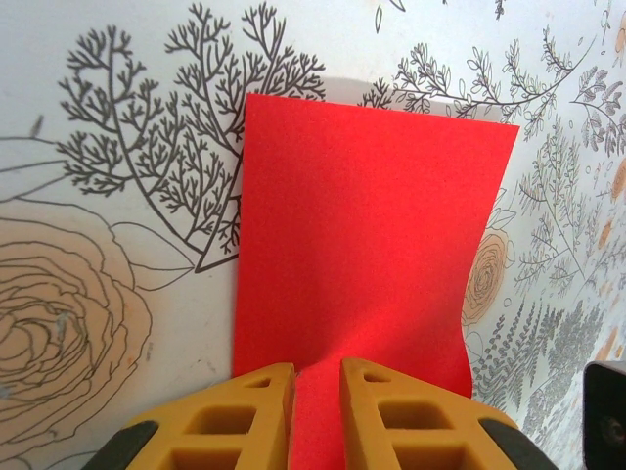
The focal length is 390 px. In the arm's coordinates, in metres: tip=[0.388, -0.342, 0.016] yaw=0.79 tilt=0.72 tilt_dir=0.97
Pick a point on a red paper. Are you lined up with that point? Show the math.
Red paper: at (366, 205)
Where the gripper would land, going straight down: (307, 371)
Error right in the image ≈ 0.019 m
Error up in the image ≈ 0.040 m
Image right, in the arm's axes = (cos(yaw), sin(yaw)) = (cos(0.79), sin(0.79)) = (0.704, 0.710)
Image up, in the arm's axes = (-sin(yaw), cos(yaw)) = (-0.710, 0.704)
Move = error right · image right + error up · image up = 0.019 · (0.704, 0.710) + 0.040 · (-0.710, 0.704) = (-0.015, 0.042) m
New position = tip + move = (0.388, -0.342) + (-0.015, 0.042) = (0.373, -0.300) m
Distance to move = √((-0.015)² + 0.042²) = 0.045 m
Lined up (within 0.02 m)? 0.045 ≥ 0.02, so no
